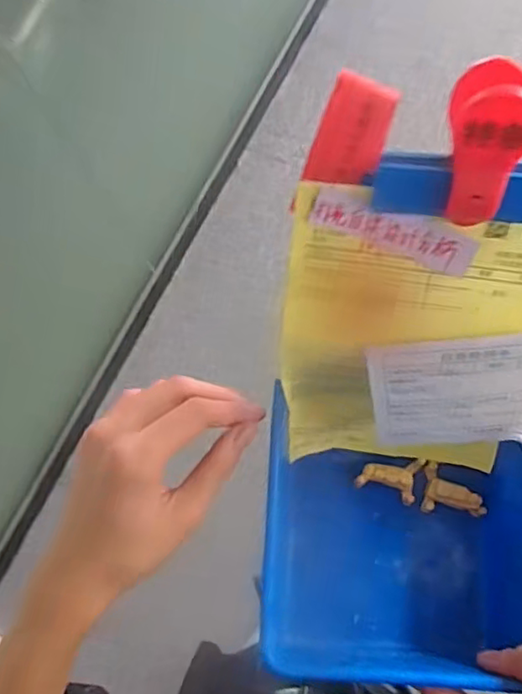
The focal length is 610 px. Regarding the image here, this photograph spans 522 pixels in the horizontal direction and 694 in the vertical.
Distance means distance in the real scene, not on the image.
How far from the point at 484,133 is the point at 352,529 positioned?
0.26 meters

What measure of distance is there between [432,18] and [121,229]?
121.2 centimetres

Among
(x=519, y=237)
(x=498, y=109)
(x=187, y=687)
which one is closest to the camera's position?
(x=498, y=109)

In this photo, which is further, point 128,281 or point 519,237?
point 128,281

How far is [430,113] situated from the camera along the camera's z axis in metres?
1.85

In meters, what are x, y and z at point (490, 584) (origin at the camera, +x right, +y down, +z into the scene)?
(0.145, 0.150, 0.361)

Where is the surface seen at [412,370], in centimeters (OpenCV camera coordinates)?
(7.8, 1.3, 30.6)

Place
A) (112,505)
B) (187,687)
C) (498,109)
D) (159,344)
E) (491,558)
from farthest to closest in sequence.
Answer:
(159,344) → (187,687) → (491,558) → (112,505) → (498,109)

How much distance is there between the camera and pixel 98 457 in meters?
0.32

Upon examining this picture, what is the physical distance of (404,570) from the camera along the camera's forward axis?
14.87 inches

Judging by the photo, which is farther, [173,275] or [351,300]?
[173,275]

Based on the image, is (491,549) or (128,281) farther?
(128,281)

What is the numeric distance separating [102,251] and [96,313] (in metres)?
0.18

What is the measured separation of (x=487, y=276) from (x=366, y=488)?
0.574ft

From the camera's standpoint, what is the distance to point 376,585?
0.37 metres

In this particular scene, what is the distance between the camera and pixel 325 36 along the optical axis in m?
1.99

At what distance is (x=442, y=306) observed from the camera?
0.29 metres

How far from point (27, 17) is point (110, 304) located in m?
1.14

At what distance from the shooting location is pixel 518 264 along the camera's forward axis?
275 millimetres

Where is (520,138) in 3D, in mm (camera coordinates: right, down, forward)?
(97, -77, 229)

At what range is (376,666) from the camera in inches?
12.38

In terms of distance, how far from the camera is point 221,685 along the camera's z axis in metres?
0.58

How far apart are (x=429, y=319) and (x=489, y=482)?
0.15 m
